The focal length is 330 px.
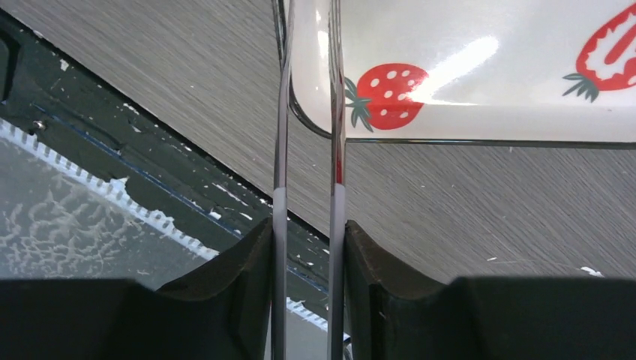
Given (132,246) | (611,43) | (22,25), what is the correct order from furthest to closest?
(132,246) → (22,25) → (611,43)

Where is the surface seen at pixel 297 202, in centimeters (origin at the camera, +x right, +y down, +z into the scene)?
(-1.6, 1.8, 30.8)

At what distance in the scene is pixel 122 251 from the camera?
39.8 cm

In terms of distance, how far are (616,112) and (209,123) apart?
0.950 ft

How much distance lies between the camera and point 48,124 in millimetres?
296

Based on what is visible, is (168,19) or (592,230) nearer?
(168,19)

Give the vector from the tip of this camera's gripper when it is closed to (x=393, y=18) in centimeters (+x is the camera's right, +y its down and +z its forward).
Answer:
(5.2, -12.0, 4.9)

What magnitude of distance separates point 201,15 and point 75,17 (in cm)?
9.9

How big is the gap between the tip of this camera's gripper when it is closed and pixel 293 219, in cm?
17.4

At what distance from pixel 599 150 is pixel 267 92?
9.62 inches

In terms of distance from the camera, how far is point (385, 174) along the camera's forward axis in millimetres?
272

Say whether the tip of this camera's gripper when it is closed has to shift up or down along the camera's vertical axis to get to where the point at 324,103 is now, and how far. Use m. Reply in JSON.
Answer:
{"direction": "up", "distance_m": 0.077}

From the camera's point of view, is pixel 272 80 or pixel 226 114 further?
pixel 226 114

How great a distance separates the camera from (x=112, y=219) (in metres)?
0.36

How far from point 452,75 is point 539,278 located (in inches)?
8.14

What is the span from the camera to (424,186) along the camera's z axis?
273 millimetres

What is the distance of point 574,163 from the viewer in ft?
0.78

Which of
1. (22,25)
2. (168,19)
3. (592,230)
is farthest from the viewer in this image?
(592,230)

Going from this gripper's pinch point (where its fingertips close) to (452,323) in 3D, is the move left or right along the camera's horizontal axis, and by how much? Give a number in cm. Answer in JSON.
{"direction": "right", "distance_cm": 1.9}

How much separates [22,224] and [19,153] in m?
0.13

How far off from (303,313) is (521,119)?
0.33 metres

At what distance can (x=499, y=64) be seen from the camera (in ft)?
0.67

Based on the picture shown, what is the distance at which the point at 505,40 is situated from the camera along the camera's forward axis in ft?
0.64

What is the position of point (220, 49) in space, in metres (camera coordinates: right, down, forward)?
(-0.067, -0.097, 0.232)

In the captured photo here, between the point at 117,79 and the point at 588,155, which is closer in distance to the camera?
the point at 588,155

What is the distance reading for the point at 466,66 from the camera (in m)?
0.21

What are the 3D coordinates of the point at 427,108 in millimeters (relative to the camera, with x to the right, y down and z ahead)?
(80, -53, 227)
